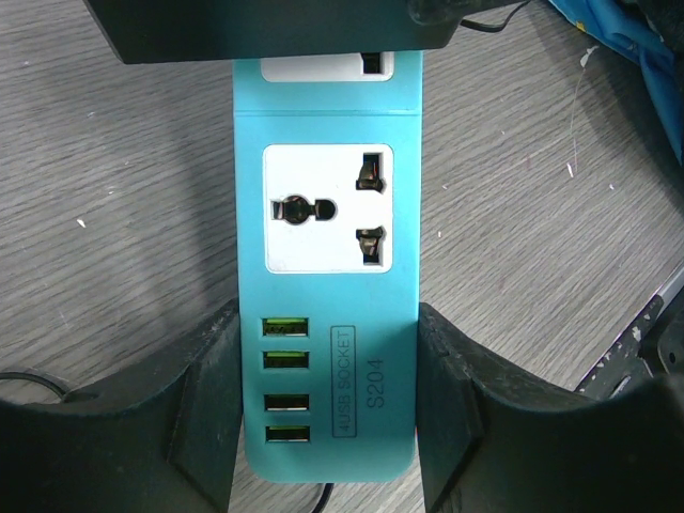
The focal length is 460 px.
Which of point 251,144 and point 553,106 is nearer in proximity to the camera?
point 251,144

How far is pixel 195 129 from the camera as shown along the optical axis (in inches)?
6.51

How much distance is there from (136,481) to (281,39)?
0.256ft

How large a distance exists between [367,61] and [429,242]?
10.6 cm

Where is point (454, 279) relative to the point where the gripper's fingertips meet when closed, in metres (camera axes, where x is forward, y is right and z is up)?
(0.062, 0.056, 0.008)

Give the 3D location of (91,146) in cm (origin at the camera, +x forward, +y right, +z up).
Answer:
(14.8, -8.1, 3.6)

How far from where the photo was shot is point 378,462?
0.13 m

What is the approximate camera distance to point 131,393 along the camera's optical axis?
7.5 cm

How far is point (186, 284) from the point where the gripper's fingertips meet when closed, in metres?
0.05

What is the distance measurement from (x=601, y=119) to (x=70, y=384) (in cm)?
31.7

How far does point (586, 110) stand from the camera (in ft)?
0.94

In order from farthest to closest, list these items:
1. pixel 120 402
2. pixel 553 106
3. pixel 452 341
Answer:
pixel 553 106 > pixel 452 341 > pixel 120 402

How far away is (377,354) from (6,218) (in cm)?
11.5

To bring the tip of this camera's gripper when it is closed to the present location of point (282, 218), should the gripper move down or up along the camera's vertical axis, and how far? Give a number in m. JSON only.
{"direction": "up", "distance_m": 0.029}

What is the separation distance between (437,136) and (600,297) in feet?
0.44

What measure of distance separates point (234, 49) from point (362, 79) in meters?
0.04

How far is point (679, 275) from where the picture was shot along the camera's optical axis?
305 millimetres

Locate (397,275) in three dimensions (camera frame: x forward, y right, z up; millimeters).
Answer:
(124, 15, -5)

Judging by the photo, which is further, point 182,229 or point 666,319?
point 666,319

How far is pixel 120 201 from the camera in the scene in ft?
0.49

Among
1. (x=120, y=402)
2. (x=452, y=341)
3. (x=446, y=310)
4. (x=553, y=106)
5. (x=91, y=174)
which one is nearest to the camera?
(x=120, y=402)

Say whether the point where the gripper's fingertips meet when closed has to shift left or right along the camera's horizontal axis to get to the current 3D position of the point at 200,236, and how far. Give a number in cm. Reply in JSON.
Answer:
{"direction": "left", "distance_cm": 4.4}

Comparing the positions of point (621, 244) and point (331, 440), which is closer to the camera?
point (331, 440)

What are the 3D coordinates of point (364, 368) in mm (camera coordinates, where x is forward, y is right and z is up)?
(126, 6, -30)

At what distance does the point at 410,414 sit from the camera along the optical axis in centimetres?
12.7

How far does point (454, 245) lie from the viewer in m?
0.21

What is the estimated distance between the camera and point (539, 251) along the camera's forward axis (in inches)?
9.54
